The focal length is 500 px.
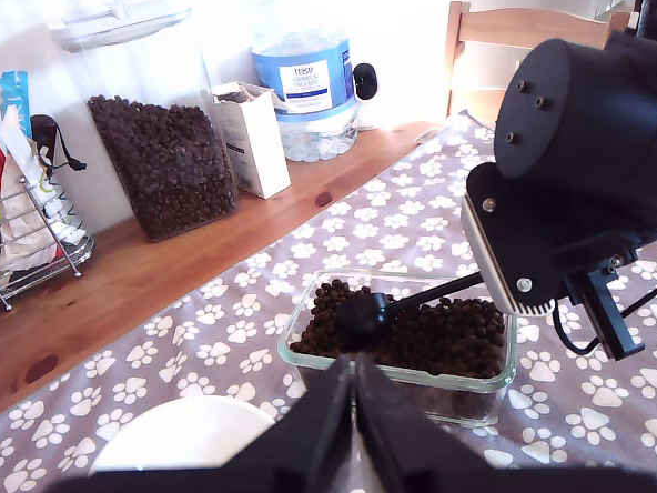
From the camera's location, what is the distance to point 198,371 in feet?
1.562

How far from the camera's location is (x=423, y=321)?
439 millimetres

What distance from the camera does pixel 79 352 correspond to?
20.92 inches

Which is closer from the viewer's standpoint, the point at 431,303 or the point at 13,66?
the point at 431,303

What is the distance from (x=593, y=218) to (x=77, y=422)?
1.451 ft

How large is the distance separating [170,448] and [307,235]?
36.2 centimetres

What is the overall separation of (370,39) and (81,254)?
592mm

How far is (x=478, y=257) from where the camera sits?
25.4cm

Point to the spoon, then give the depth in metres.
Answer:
[364,313], 0.423 metres

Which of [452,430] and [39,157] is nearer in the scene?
[452,430]

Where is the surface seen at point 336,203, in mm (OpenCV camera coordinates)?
(12, -60, 705)

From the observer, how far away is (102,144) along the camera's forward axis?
0.693 meters

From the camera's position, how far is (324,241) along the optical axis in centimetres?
63.1

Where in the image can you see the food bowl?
(183, 431)

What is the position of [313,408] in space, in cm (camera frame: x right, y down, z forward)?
(-0.3, 3.2, 9.9)

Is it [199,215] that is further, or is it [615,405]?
[199,215]

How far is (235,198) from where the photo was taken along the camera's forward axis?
727 mm

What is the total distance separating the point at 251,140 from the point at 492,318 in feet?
1.400

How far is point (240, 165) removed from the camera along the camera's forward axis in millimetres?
752
